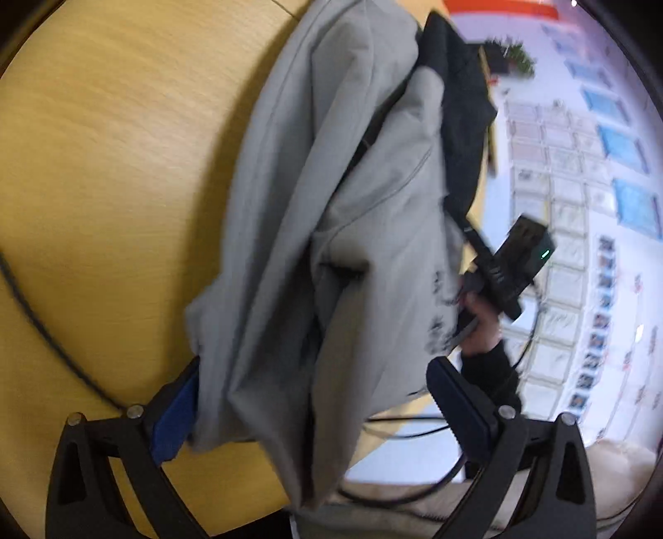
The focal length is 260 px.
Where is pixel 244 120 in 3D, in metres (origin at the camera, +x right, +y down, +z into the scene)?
(-0.043, -0.088, 0.114)

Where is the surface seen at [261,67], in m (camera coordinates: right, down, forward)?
(-0.037, -0.126, 0.108)

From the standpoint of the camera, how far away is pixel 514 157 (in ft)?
3.973

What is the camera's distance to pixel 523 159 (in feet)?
3.828

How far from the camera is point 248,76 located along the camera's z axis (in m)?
0.104

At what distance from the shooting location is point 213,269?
0.126 m

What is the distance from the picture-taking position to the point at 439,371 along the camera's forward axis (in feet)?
0.305

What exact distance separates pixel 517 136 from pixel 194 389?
2.120 metres

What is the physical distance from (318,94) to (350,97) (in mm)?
27

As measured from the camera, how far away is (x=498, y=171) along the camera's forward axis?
4.123 ft

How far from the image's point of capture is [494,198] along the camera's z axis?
129.0cm

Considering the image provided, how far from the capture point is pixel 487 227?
1305mm

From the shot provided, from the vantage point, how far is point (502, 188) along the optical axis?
126.2 cm

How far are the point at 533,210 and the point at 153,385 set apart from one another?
1.784 metres

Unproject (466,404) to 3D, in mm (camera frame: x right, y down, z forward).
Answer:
(50, 43, 71)

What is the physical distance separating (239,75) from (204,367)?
151 millimetres
